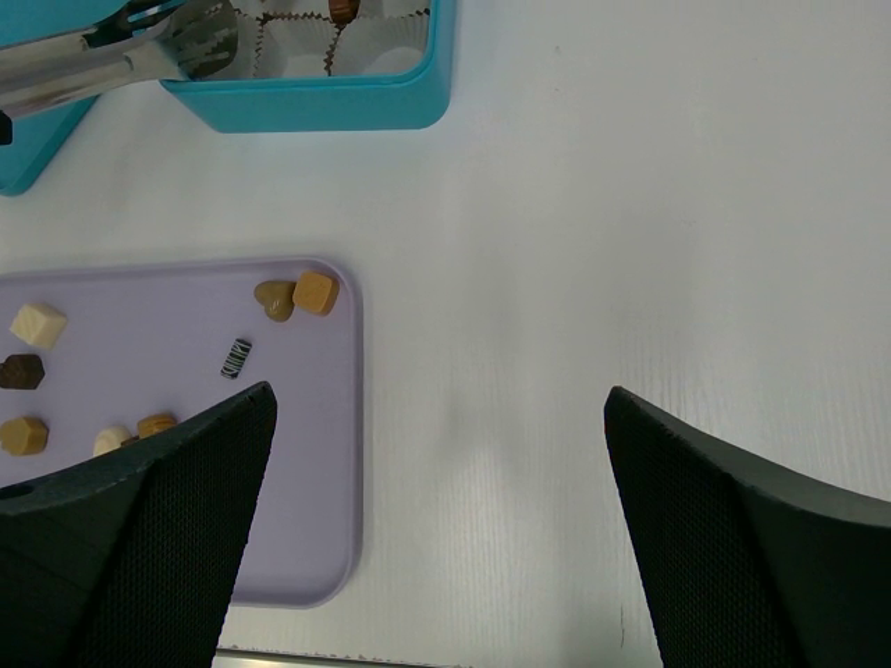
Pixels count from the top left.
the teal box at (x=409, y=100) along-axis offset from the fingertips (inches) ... 9.5
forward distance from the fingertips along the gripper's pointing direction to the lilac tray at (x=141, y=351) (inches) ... 5.9
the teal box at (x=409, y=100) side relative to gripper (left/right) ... left
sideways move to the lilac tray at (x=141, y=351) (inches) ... left: 8.3
